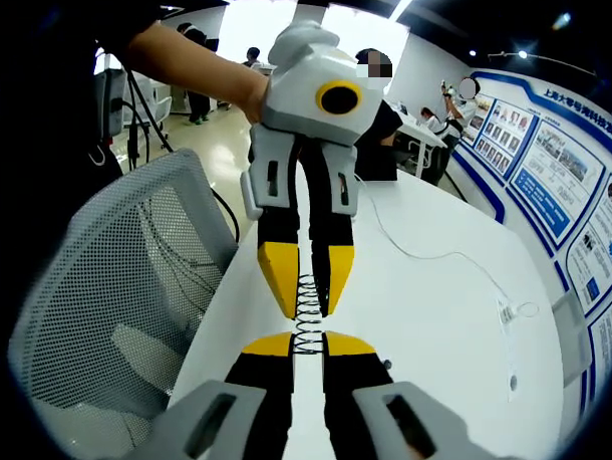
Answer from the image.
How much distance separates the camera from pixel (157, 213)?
Pixel (157, 213) sits about 7.7 inches away.
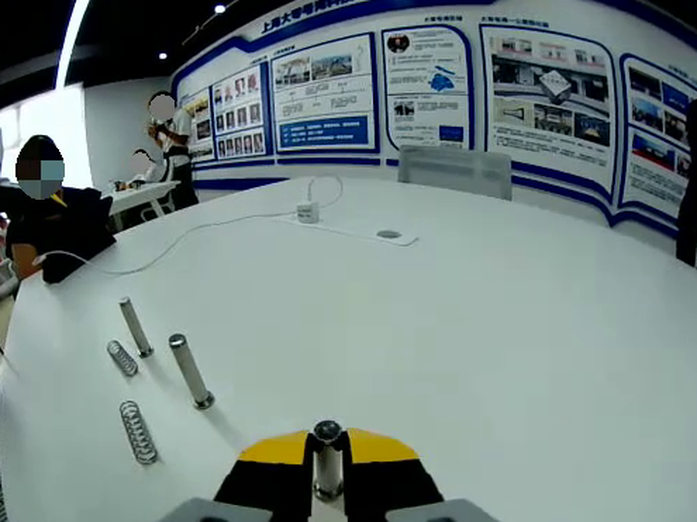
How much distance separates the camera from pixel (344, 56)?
Pixel (344, 56) sits about 82.6 inches away.
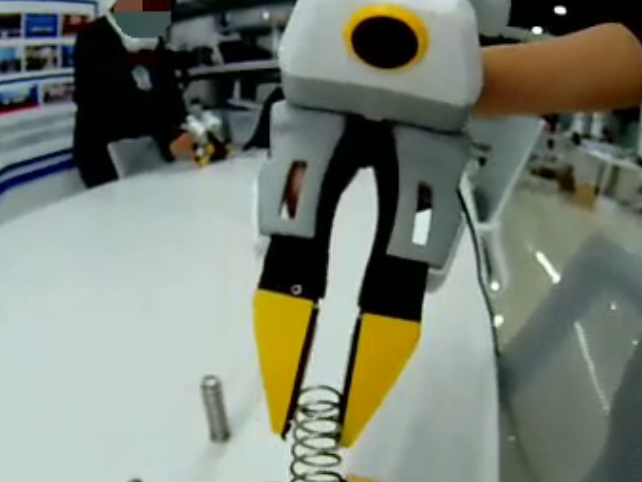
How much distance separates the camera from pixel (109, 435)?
Pixel (109, 435) sits about 10.4 inches away.
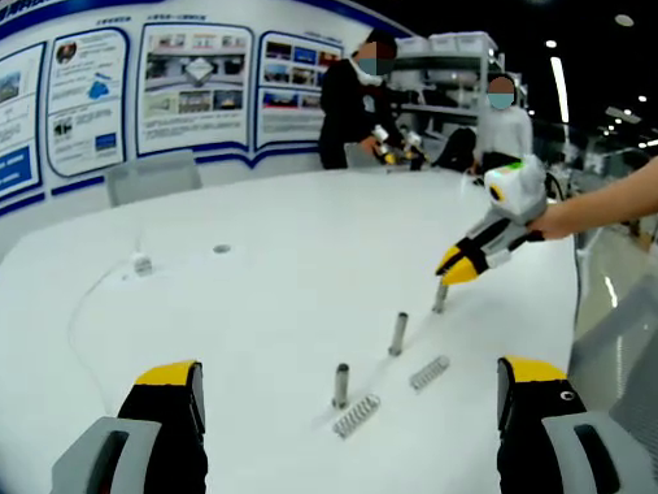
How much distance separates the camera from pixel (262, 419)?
Pixel (262, 419) sits about 8.6 inches away.
